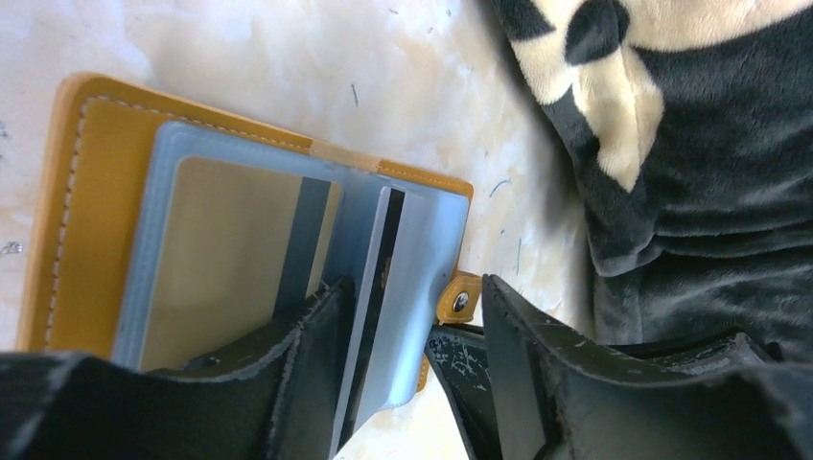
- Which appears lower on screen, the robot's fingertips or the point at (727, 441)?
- The point at (727, 441) is lower in the 2D image.
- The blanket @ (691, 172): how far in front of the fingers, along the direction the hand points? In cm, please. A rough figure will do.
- It's 6cm.
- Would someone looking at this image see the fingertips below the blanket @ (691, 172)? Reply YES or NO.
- YES.
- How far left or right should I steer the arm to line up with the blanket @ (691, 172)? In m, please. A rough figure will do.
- My estimate is 0.13m right.
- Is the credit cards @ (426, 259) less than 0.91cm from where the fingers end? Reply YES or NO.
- NO
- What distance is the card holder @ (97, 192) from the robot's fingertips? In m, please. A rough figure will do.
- It's 0.10m.
